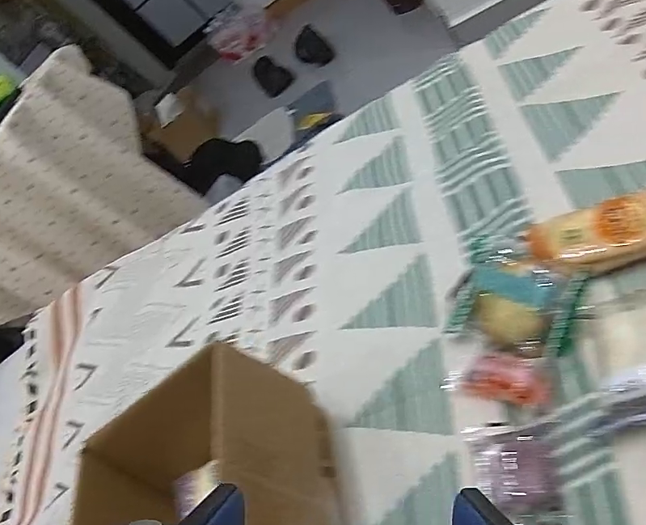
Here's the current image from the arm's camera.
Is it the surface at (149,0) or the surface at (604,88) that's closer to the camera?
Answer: surface at (604,88)
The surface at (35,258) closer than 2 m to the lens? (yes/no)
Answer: yes
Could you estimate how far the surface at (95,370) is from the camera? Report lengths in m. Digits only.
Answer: 0.690
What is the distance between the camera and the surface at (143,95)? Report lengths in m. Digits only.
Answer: 3.186
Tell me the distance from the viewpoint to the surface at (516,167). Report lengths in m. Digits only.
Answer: 0.419
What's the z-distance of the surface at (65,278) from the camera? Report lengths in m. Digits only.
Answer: 0.935
